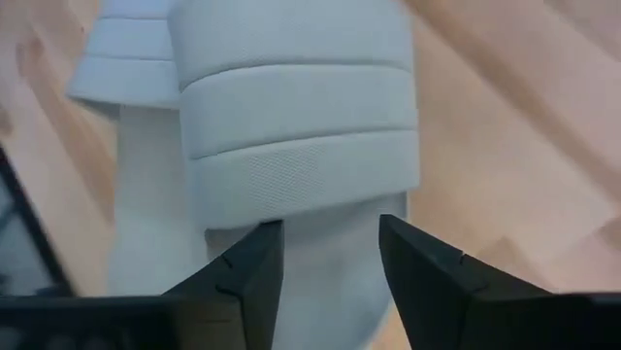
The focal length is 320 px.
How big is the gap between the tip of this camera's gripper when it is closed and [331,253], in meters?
0.030

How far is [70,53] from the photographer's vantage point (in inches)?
10.27

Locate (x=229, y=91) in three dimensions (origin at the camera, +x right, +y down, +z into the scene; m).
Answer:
(-0.024, -0.025, 0.093)

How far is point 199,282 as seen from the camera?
0.060 m

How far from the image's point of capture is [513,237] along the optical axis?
156 mm

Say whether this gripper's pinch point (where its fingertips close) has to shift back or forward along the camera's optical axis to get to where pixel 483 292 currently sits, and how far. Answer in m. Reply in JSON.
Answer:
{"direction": "back", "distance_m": 0.049}

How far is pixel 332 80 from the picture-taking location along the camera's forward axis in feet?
0.324

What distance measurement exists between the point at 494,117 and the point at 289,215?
12.4cm

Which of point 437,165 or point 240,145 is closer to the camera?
point 240,145

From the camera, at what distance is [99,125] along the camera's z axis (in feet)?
0.797

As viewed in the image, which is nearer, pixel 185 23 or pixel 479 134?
pixel 185 23

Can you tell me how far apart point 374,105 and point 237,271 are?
70mm

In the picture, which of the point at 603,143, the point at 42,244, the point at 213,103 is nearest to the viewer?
the point at 213,103

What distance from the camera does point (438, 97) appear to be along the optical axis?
16.7 centimetres

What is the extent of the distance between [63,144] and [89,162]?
0.035m

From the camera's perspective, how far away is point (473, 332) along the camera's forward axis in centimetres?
5.8

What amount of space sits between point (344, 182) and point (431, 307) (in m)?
0.045

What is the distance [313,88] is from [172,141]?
0.123 metres

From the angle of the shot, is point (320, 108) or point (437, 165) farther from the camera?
point (437, 165)

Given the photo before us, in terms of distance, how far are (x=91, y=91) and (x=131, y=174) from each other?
5.2 cm

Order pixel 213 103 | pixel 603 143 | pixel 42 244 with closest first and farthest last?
pixel 213 103
pixel 603 143
pixel 42 244

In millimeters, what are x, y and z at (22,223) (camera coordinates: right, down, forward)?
(-245, 41, 266)

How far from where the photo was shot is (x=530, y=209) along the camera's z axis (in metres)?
0.154

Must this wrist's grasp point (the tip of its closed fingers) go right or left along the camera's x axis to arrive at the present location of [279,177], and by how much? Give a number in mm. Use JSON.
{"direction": "left", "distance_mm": 20}

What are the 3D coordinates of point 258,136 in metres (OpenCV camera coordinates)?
(-0.015, -0.012, 0.094)

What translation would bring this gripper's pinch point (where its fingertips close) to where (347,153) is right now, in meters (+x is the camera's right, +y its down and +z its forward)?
(0.002, -0.026, -0.007)

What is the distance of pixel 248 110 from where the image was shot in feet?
0.307
